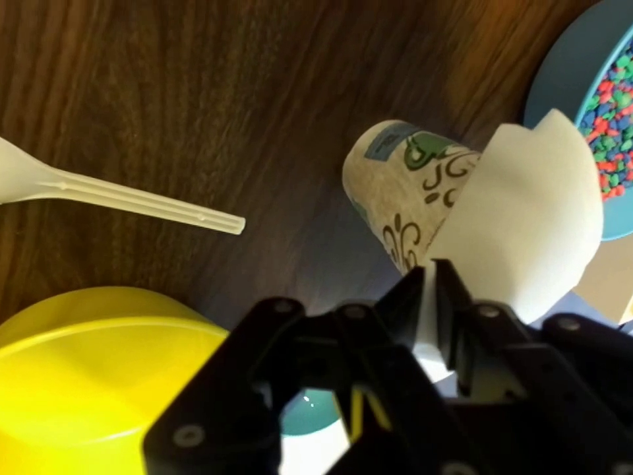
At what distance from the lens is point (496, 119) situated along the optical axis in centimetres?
31.9

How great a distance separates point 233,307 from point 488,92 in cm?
21.2

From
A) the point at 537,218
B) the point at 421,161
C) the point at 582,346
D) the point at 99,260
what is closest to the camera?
the point at 582,346

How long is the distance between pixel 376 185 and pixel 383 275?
0.12m

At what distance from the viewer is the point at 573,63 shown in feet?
0.88

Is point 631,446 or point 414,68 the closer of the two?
point 631,446

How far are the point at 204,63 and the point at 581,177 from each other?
16.6cm

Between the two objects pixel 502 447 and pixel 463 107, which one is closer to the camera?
pixel 502 447

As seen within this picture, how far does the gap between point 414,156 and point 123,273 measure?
16.5cm

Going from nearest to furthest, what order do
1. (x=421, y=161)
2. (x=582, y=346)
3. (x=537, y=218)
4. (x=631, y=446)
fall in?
(x=631, y=446) < (x=582, y=346) < (x=537, y=218) < (x=421, y=161)

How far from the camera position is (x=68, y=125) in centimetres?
21.5

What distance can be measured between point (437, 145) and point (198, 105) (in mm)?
119

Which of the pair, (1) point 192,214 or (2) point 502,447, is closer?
(2) point 502,447

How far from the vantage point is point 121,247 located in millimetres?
256

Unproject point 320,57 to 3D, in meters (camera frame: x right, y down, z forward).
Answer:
(0.002, -0.091, 0.245)

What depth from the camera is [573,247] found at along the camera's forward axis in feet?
0.55

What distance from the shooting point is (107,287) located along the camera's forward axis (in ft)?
0.84

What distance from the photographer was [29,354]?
0.863 feet

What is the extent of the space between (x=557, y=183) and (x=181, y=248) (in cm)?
19.1

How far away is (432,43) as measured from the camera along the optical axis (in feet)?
0.88

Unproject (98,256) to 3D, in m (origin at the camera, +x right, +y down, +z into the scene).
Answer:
(-0.111, 0.010, 0.253)

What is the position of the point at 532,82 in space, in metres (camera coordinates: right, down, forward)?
(0.142, -0.102, 0.314)

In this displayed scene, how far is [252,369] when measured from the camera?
0.10 metres
